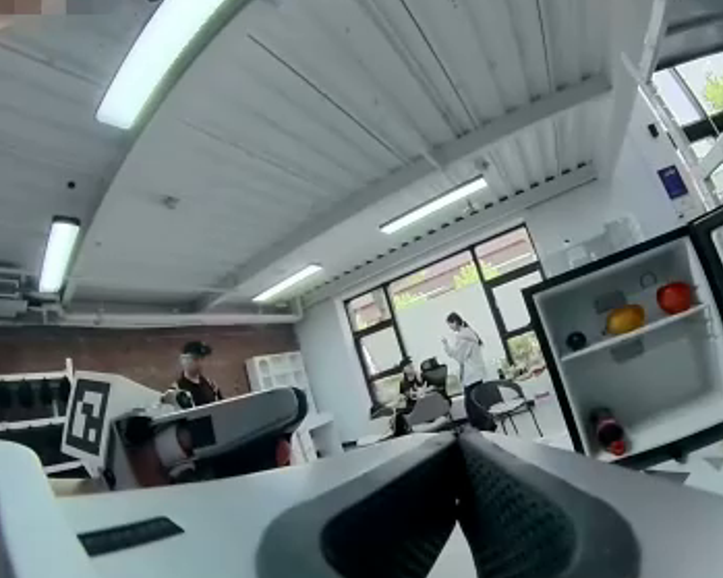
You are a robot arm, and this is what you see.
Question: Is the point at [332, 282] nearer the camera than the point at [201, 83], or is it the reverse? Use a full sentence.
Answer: Comparing the point at [332, 282] with the point at [201, 83], the nearer to the camera is the point at [201, 83].

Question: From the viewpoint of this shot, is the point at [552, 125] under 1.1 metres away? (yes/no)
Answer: No.

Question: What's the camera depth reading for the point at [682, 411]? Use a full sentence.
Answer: The picture puts the point at [682, 411] at a depth of 0.47 metres.

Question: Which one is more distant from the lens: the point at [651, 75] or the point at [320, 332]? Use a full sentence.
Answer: Out of the point at [651, 75] and the point at [320, 332], the one further from the camera is the point at [320, 332].

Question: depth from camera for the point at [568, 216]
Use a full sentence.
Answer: From the viewpoint of this photo, the point at [568, 216] is 3.45 metres away.

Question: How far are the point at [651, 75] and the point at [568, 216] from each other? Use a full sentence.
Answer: The distance separating the point at [651, 75] and the point at [568, 216] is roughly 3.30 metres.

